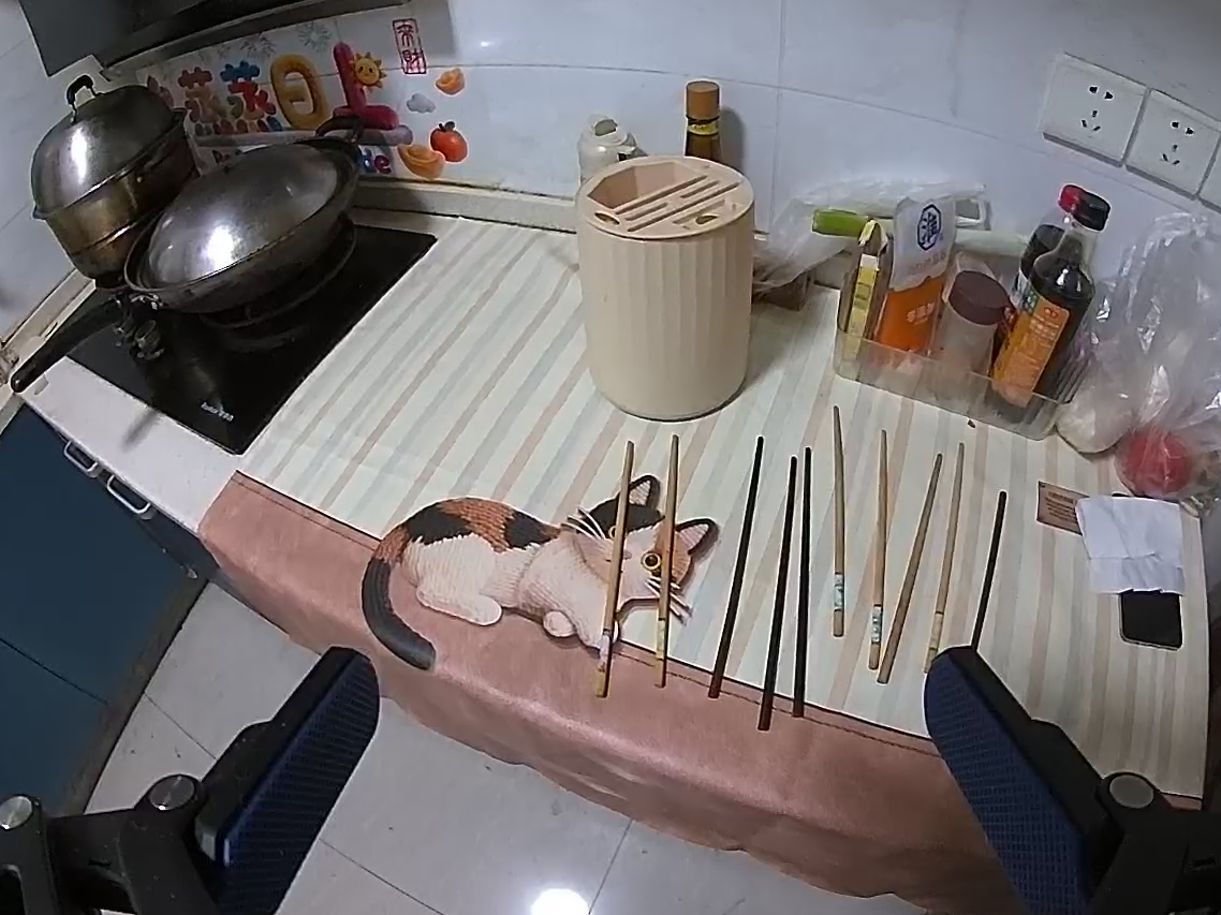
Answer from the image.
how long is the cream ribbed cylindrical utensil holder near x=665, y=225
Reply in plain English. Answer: 23.7 cm or so.
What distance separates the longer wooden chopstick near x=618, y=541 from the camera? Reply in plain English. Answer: It's 52.9 cm away.
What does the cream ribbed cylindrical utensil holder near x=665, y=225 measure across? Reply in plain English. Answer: I'd put it at 13.9 cm.
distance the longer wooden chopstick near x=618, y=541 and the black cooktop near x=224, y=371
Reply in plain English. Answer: They're about 55.0 cm apart.
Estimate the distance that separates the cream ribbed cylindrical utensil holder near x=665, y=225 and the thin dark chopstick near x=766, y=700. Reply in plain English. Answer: Just about 35.4 cm.
